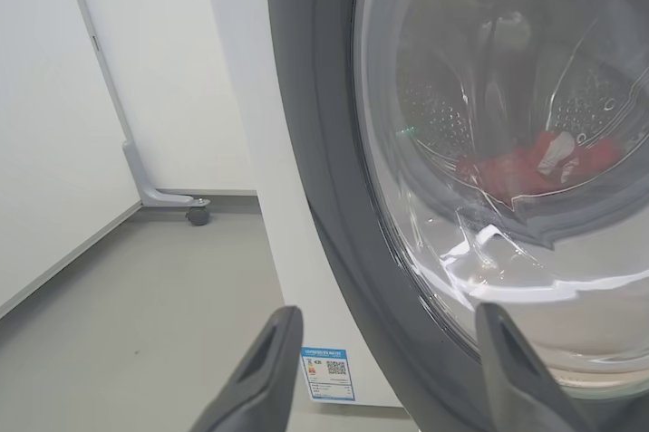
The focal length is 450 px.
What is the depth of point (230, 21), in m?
0.36
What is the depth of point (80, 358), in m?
0.73
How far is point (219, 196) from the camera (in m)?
1.11
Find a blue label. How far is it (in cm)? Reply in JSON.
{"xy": [326, 374], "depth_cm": 57.6}
